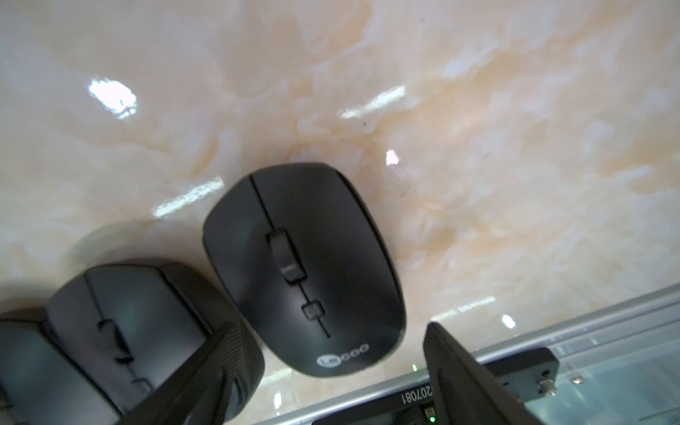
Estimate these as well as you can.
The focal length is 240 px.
The end effector reaches the black mouse at pixel (296, 248) with its fingertips after moving 0 in to the left, 2 in up and 0 in back.
